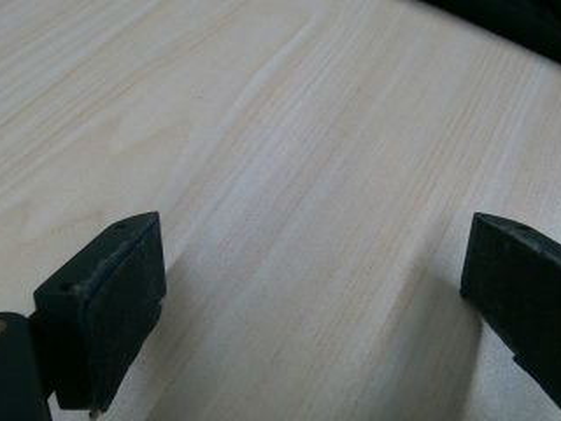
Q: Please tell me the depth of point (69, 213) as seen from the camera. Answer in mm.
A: I'd estimate 116 mm.
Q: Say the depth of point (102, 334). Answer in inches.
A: Depth: 2.5 in.
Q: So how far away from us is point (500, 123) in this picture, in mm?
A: 133 mm from the camera.
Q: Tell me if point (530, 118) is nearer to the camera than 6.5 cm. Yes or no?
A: No
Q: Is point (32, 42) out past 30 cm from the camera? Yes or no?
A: No
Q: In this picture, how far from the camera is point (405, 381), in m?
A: Looks like 0.095 m.
